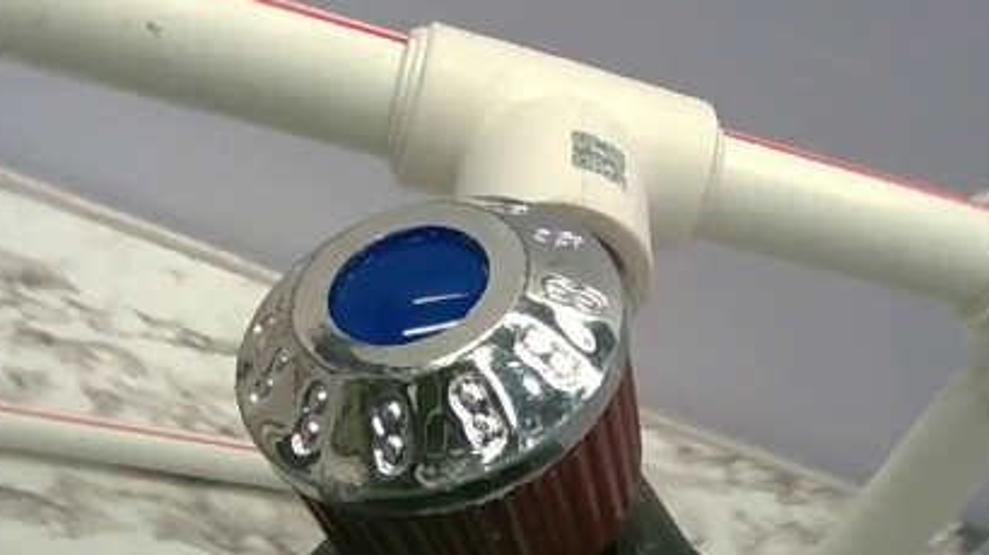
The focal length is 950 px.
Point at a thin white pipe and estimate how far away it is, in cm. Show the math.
Pixel: (787, 203)
Edge pixels: (841, 274), (869, 171)
Span in pixels = √((869 − 841)² + (274 − 171)²) = 107 px
Actual span ≈ 2.3 cm
Distance = focal length × actual span ÷ span in pixels = 950 × 2.3 ÷ 107 = 20.4 cm
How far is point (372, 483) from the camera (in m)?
0.083
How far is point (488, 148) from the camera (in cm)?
16.7
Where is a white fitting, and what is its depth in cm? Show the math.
Pixel: (551, 148)
Edge pixels: (485, 123), (650, 227)
Span in pixels = √((650 − 485)² + (227 − 123)²) = 195 px
Actual span ≈ 3.6 cm
Distance = focal length × actual span ÷ span in pixels = 950 × 3.6 ÷ 195 = 17.5 cm
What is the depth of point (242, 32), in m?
0.167
